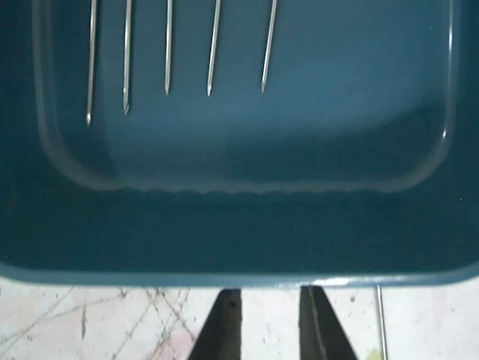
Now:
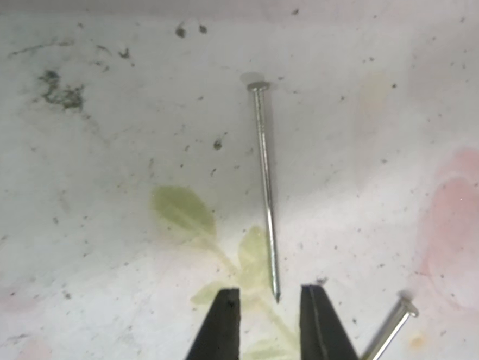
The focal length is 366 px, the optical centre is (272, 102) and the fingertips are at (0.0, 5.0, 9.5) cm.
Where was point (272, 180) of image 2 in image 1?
[384, 320]
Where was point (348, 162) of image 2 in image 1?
[430, 310]
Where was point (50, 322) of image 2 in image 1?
out of view
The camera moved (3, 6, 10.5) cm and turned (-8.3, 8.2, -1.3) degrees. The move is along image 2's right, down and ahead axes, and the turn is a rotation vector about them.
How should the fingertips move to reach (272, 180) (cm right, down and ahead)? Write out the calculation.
Match in image 1: (384, 320)
Lens distortion: small, but non-square pixels can throw off triangulation
Depth ≈ 12.1 cm
Right of the camera ≈ 0.0 cm
Down from the camera ≈ 2.4 cm
Offset = (right, down, depth) − fingertips = (0.0, 2.4, 12.1) − (0.0, 5.0, 9.5) = (0.0, -2.6, 2.6) cm
If I closed now, would that point be between the fingertips? no
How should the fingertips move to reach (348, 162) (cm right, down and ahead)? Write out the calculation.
Match in image 1: (430, 310)
Lens distortion: small, but non-square pixels can throw off triangulation
Depth ≈ 12.3 cm
Right of the camera = (x − centre x) × depth ÷ focal length = (348 − 272) × 12.3 ÷ 366 = 2.6 cm
Down from the camera = (y − centre y) × depth ÷ focal length = (162 − 102) × 12.3 ÷ 366 = 2.0 cm
Offset = (right, down, depth) − fingertips = (2.6, 2.0, 12.3) − (0.0, 5.0, 9.5) = (2.6, -3.0, 2.8) cm
If I closed now, would that point be between the fingertips? no
